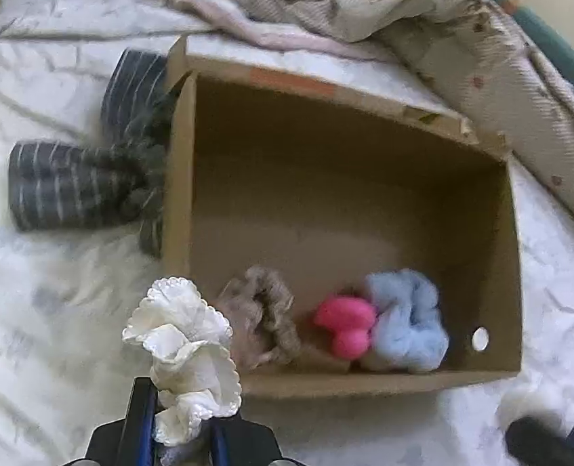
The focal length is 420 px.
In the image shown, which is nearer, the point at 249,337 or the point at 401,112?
the point at 249,337

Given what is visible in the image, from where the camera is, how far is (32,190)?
0.975 feet

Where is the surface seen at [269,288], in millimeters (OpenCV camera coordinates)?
(-13, 43, 320)

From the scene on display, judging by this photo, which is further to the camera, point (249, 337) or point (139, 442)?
point (249, 337)

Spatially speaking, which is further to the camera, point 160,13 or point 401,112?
point 160,13

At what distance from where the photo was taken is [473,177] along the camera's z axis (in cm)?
37.8

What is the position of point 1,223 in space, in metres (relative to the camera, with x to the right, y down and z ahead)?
(-0.236, -0.013, 0.290)

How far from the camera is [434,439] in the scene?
1.084 ft

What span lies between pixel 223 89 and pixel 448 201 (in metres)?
0.269

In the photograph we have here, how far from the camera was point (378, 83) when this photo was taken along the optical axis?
27.87 inches

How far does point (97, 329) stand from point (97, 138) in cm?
20.4

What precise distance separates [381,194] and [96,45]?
426mm

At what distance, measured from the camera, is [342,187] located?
38.4cm

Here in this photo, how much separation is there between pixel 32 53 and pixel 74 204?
30.5 cm

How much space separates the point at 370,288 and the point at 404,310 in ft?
0.108

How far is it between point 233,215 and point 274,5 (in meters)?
0.542

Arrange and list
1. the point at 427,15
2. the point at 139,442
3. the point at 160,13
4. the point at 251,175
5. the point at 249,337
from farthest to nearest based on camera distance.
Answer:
1. the point at 427,15
2. the point at 160,13
3. the point at 251,175
4. the point at 249,337
5. the point at 139,442

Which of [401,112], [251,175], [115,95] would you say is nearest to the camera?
[251,175]

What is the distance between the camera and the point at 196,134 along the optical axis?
0.307 m

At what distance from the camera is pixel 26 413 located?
218 mm

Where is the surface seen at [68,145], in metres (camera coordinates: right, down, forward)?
(-0.199, -0.088, 0.347)

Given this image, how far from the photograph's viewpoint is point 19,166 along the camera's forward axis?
306 millimetres

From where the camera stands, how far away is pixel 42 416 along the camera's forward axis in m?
0.222
